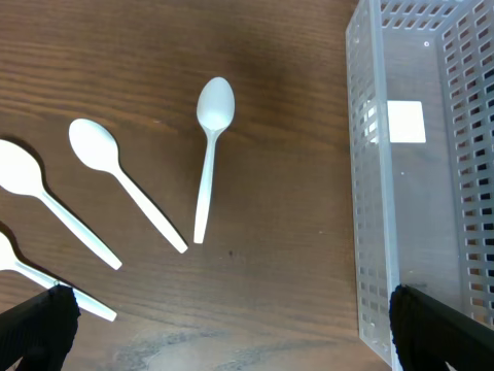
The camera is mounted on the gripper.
- Which vertical edge of the frame is the closest one to the white plastic spoon located at x=91, y=139, right or left?
- left
- Where should a robot be, left or right of the white plastic spoon located at x=91, y=139, to push it away from the side edge of the picture it's nearest?
- left
